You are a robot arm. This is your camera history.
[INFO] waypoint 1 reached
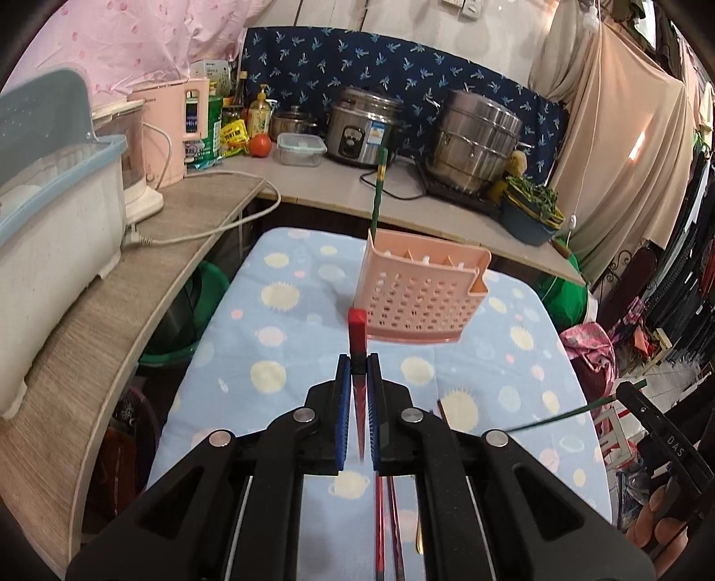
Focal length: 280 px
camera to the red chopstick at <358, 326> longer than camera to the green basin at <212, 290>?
no

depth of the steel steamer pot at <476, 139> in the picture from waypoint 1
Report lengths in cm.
roughly 66.7 centimeters

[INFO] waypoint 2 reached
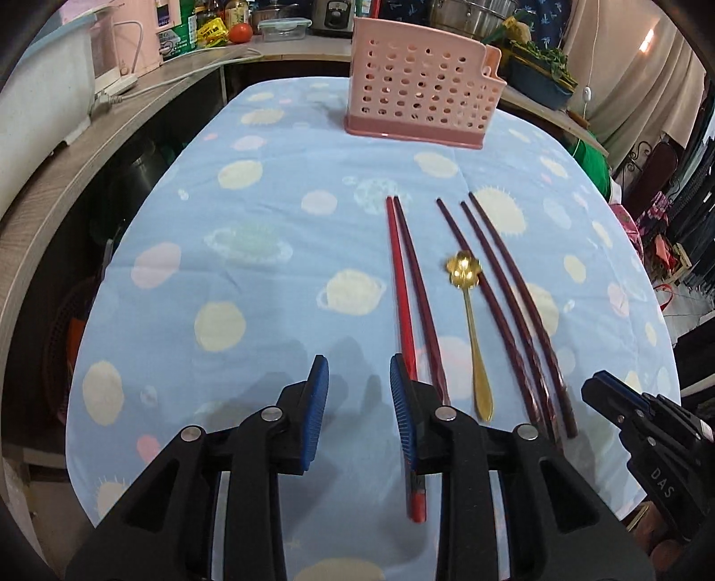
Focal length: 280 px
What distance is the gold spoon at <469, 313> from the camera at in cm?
roughly 17.8 centimeters

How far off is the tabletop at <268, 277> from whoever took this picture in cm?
roughly 17.5 centimeters

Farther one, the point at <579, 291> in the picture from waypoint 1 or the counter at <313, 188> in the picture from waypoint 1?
the point at <579, 291> in the picture from waypoint 1

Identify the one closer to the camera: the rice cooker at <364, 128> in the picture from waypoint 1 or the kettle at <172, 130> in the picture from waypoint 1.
the kettle

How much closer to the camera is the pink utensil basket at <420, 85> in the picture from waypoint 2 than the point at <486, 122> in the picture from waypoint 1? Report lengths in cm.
39.1 centimeters

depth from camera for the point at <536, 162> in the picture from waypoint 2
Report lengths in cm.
roughly 32.2 centimeters

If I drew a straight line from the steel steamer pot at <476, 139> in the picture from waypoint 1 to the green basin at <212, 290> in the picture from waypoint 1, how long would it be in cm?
roughly 85.0 centimeters

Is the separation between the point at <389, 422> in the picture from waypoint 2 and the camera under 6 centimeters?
no

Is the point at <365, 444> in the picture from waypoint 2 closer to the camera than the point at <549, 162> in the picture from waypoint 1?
yes

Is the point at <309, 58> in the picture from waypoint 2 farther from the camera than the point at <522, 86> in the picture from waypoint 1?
no

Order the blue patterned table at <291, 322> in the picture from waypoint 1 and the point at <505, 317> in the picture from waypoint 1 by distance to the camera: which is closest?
the blue patterned table at <291, 322> in the picture from waypoint 1

